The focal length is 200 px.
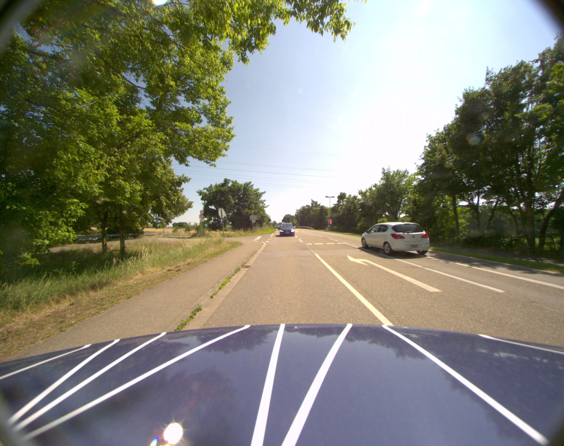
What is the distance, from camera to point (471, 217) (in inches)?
633

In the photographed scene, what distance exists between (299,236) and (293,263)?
48.0ft

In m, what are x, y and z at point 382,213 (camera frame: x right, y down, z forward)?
(15.70, -1.82, 31.41)

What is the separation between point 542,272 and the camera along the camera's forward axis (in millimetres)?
5980

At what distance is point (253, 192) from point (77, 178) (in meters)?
33.3

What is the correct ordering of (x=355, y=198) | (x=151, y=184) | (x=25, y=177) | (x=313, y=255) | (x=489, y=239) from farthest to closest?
(x=355, y=198), (x=489, y=239), (x=313, y=255), (x=151, y=184), (x=25, y=177)

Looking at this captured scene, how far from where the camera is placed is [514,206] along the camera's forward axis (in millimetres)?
11789

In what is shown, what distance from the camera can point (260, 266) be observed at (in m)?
7.76

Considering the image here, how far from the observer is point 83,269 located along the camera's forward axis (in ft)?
34.5

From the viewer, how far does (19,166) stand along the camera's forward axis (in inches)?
140

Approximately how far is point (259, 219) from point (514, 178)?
1110 inches

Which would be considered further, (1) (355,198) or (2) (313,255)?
(1) (355,198)

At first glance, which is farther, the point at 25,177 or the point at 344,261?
the point at 344,261

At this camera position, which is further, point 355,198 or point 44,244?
point 355,198

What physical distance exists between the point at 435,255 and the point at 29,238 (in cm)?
1041

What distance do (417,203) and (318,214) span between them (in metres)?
43.6

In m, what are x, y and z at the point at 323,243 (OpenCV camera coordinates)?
(3.16, 1.43, 15.35)

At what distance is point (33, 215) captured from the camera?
3779mm

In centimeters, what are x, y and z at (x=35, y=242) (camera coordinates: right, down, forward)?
(-455, 31, 363)

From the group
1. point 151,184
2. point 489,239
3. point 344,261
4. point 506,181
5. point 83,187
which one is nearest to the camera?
point 83,187

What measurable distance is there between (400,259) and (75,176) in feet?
34.1

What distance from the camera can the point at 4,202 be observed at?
3.32 m

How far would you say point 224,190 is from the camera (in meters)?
31.5
